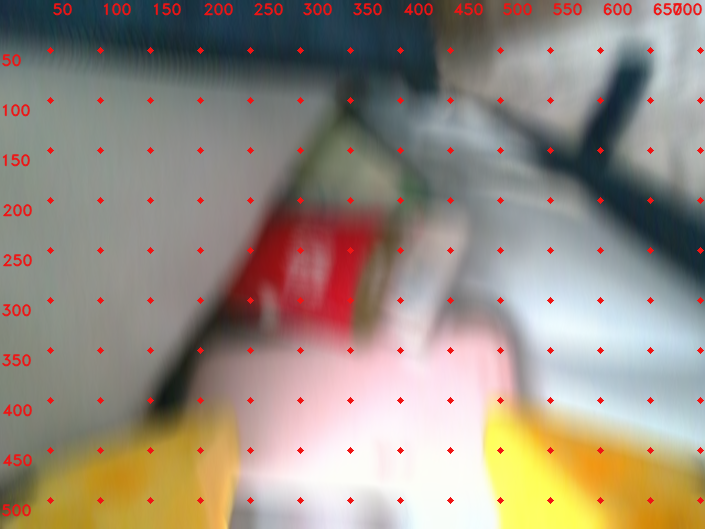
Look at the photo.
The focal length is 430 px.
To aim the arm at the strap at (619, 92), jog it 19.1cm right and 5.4cm up.
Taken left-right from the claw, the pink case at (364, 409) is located 0.4cm right.
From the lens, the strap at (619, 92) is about 30.6cm away.
